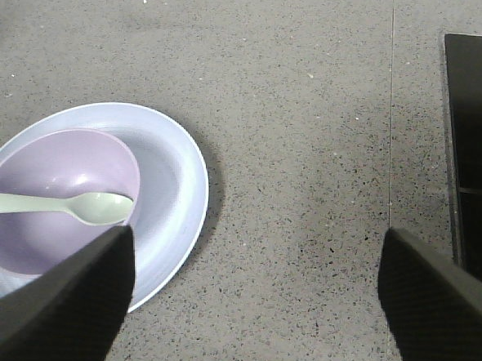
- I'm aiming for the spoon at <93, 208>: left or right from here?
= left
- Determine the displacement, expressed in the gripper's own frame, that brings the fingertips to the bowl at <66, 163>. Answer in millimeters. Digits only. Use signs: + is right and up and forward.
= [-190, -78, 269]
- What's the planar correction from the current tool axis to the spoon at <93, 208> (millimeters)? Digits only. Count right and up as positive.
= [-150, -104]
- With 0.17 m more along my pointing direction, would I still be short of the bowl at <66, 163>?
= Yes
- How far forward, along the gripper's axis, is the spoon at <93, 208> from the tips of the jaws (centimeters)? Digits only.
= 22.3
